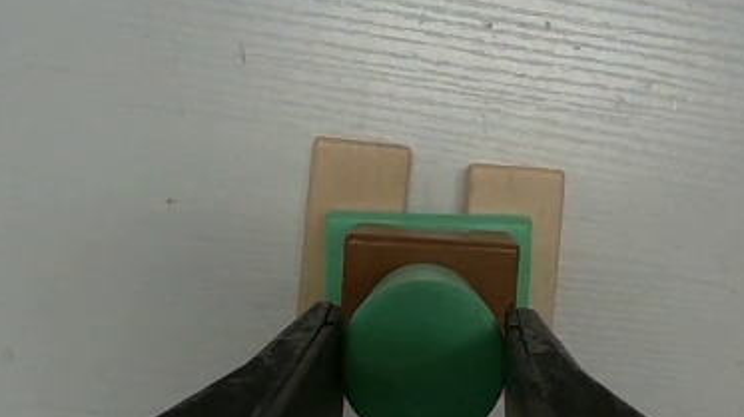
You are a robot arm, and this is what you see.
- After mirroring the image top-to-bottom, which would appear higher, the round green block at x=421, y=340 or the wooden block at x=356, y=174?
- the round green block
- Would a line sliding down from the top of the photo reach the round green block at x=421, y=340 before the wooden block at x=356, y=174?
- no
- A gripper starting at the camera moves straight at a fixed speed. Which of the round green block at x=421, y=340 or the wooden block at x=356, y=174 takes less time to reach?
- the round green block
